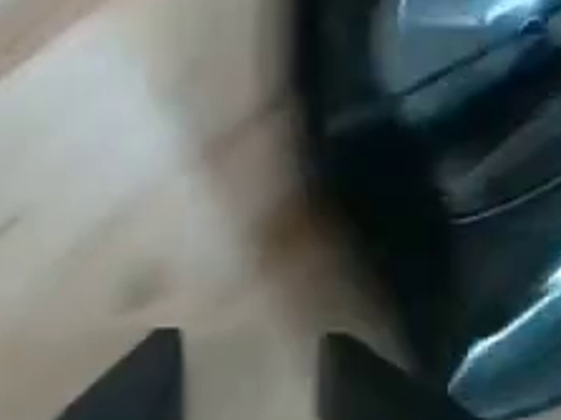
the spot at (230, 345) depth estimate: 4.3 in
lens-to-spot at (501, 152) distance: 4.3 in
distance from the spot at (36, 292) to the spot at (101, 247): 0.4 in
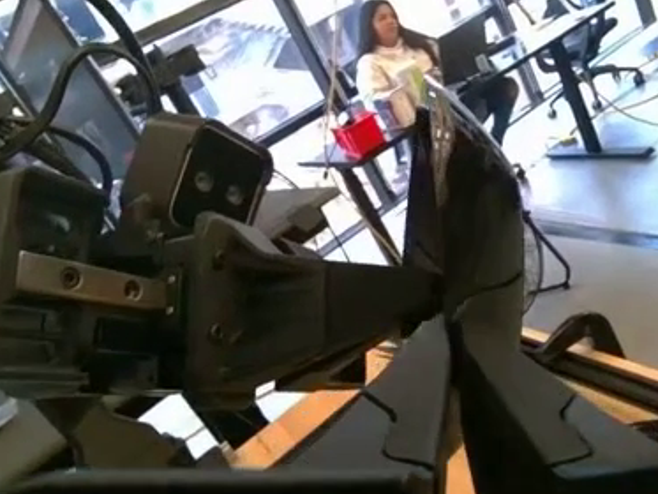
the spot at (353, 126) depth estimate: 92.0 in
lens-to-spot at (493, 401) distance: 3.0 in
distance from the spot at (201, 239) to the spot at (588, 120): 132.3 in
